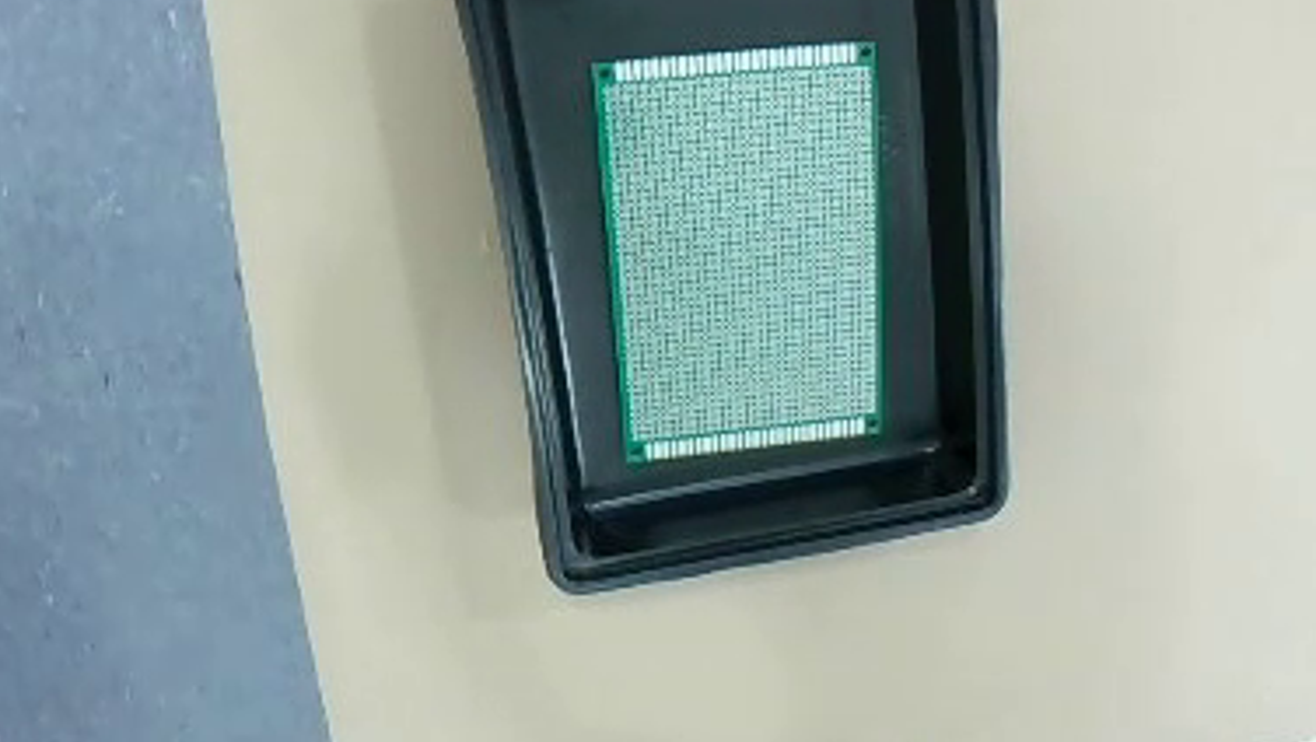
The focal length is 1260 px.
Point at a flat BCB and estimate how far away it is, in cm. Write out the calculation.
Pixel: (740, 250)
Edges: (732, 54), (765, 445)
Size in the image = √((765 - 732)² + (445 - 54)²) = 392 px
True size ≈ 11.7 cm
Depth = focal length × true size / size in the image = 1260 × 11.7 / 392 = 37.6 cm
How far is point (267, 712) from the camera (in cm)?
144.7
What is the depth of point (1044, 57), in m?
0.340
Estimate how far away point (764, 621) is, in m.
0.406
